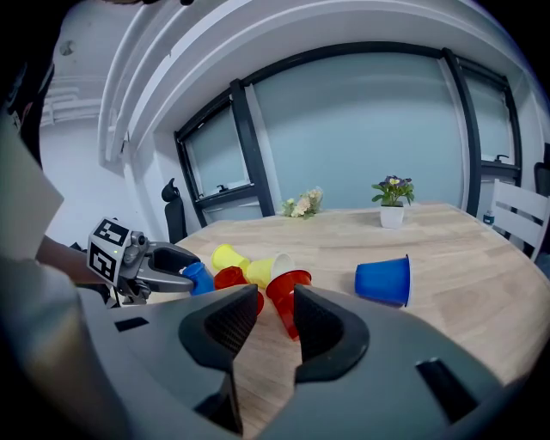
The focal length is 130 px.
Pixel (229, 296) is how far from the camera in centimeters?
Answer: 7.7 centimetres
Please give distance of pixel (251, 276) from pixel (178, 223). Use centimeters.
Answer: 98.6 centimetres
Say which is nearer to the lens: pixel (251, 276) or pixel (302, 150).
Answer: pixel (251, 276)
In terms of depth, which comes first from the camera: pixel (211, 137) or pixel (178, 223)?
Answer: pixel (178, 223)
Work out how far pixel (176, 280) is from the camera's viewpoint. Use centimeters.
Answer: 16.6 centimetres
